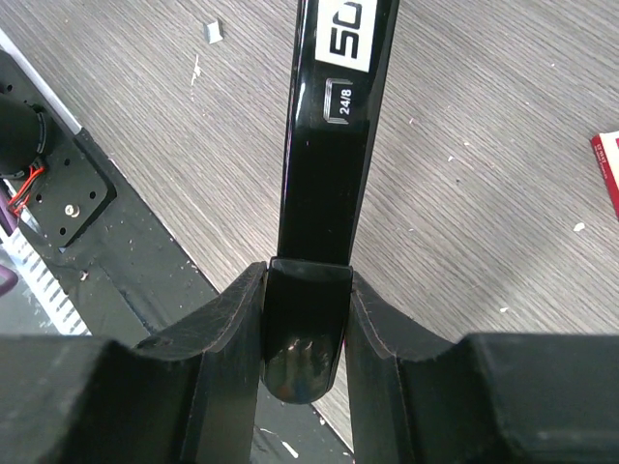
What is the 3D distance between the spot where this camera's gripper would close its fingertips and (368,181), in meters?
0.116

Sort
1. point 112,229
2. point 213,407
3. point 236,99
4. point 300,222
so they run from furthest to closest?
1. point 112,229
2. point 236,99
3. point 300,222
4. point 213,407

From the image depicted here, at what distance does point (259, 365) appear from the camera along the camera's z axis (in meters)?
0.129

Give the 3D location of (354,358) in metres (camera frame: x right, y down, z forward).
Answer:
(0.012, 0.036, 0.107)

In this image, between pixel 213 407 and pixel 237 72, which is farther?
pixel 237 72

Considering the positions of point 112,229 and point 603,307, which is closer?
point 603,307

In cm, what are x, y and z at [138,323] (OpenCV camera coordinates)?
(-13.0, 6.9, 28.4)

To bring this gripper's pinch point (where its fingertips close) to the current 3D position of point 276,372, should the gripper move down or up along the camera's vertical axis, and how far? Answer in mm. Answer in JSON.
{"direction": "down", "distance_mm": 28}

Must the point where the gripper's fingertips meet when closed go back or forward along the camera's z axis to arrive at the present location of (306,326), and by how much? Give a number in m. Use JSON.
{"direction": "back", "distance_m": 0.030}

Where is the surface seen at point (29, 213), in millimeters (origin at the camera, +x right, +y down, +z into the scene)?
(-240, -16, 319)

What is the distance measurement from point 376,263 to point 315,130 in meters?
0.148

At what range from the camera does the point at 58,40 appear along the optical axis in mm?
332

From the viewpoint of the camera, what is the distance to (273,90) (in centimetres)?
26.9

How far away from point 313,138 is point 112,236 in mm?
249

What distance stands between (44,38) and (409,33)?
321mm

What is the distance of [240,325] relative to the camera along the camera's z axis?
3.58 inches

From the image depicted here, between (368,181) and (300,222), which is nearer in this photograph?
(300,222)

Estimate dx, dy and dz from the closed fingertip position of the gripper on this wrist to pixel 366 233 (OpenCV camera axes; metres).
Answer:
(0.038, -0.017, 0.094)

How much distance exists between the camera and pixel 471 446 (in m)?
0.040

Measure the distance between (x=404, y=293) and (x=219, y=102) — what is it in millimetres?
190

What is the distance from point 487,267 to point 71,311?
312 millimetres

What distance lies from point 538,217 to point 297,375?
0.569 ft

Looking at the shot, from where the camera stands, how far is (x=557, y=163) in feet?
0.707

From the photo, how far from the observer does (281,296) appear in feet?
0.395

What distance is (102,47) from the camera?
1.040 ft

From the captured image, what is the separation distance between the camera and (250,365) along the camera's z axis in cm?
10.7

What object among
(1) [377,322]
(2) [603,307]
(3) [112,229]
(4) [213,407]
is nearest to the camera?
(4) [213,407]
